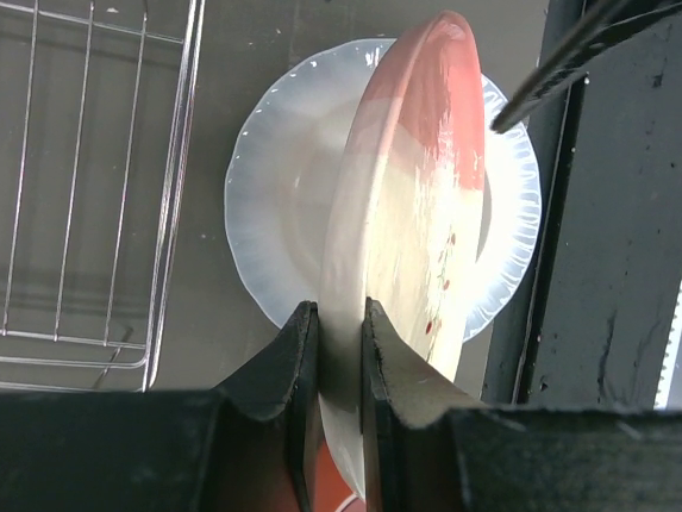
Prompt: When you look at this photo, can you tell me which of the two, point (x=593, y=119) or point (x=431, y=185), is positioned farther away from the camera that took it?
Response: point (x=593, y=119)

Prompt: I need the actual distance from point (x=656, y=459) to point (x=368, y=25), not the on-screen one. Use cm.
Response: 34.2 cm

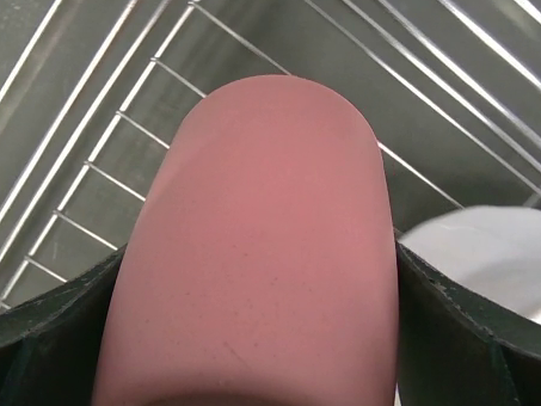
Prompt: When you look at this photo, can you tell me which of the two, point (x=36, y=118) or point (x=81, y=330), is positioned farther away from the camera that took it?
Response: point (x=36, y=118)

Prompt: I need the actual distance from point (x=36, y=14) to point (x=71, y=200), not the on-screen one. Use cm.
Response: 9.3 cm

